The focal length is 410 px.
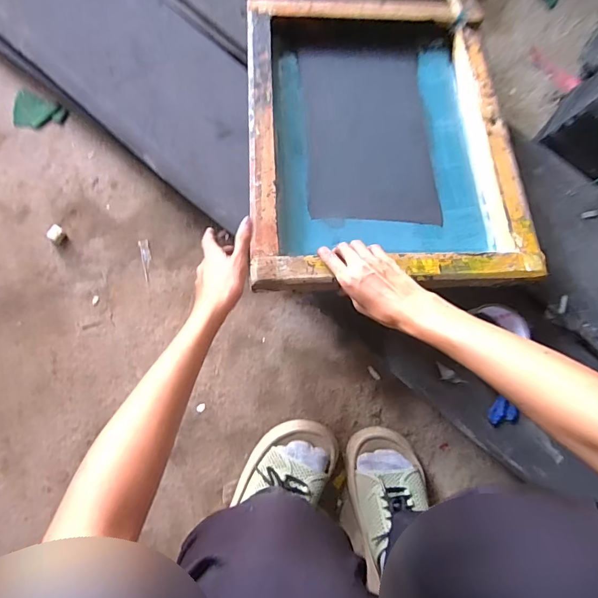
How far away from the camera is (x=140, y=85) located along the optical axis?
639 millimetres

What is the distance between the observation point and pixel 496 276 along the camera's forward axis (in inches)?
20.64

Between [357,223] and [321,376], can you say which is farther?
[321,376]

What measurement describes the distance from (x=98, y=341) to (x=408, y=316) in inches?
18.15

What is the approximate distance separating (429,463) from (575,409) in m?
0.355

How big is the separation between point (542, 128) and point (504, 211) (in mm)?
257

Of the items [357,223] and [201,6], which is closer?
[357,223]

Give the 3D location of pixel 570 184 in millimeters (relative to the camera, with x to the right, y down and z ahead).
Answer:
(407, -174, 617)

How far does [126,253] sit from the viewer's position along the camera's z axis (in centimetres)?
64.7

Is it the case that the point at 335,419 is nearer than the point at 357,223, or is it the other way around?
the point at 357,223

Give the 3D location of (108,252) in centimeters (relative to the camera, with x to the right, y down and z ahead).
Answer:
(-30.5, -7.7, 64.5)

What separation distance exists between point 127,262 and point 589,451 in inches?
23.99

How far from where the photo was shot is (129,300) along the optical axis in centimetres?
63.7

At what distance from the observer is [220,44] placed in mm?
649

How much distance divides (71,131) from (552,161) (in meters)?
0.785

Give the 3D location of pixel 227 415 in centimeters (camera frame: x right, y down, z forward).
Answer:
(-10.6, 16.7, 61.6)

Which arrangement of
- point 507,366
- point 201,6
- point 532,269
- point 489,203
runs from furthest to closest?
1. point 201,6
2. point 489,203
3. point 532,269
4. point 507,366

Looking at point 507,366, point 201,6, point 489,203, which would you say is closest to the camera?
point 507,366

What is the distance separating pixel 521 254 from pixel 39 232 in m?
0.711

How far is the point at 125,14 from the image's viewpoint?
657mm

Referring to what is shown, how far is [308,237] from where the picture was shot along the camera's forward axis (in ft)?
1.799

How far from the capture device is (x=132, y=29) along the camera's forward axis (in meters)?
0.651

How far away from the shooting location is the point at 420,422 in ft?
2.084
